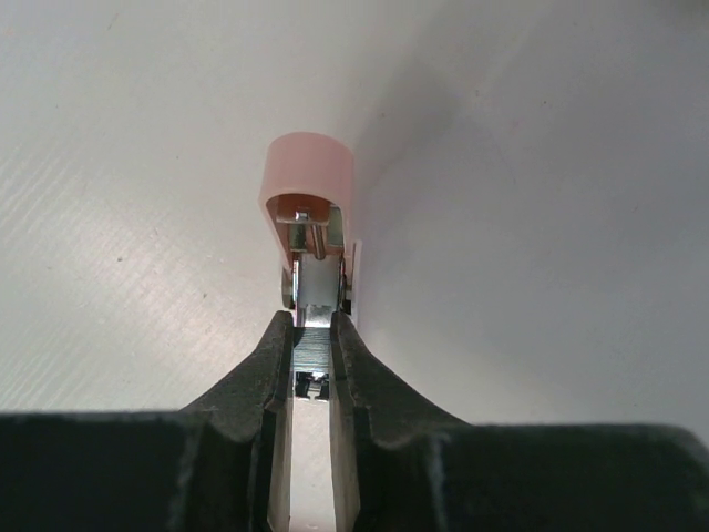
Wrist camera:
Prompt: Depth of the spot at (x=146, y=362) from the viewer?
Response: It's 7.5 inches away.

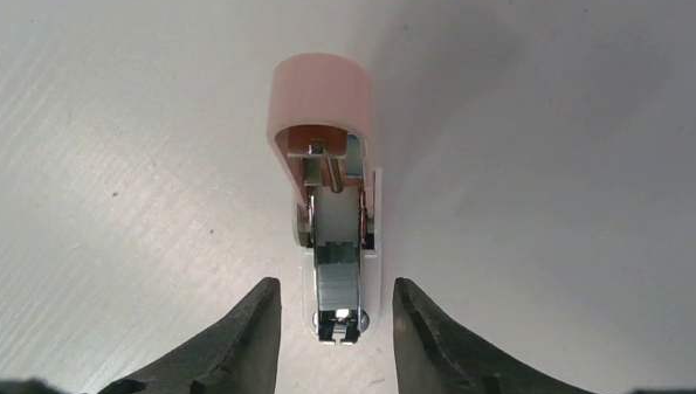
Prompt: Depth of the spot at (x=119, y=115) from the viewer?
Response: It's 6.9 inches away.

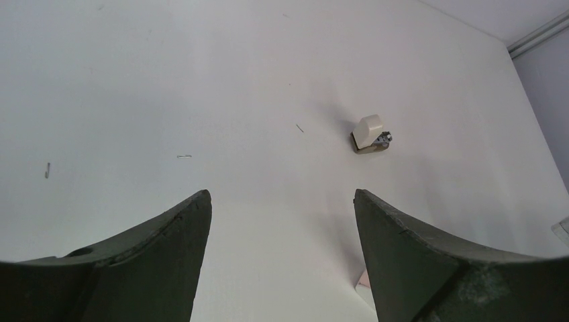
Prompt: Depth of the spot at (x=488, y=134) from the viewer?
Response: It's 21.2 inches away.

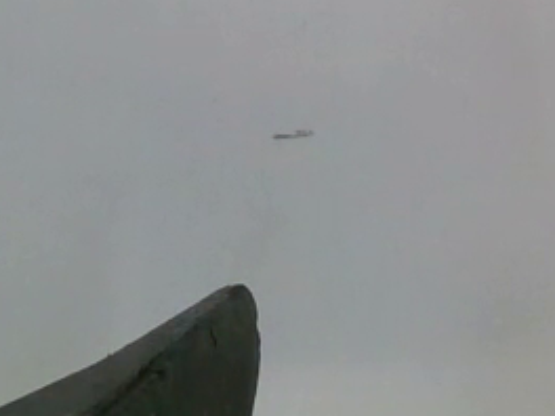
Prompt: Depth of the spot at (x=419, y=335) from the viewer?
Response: It's 11.0 inches away.

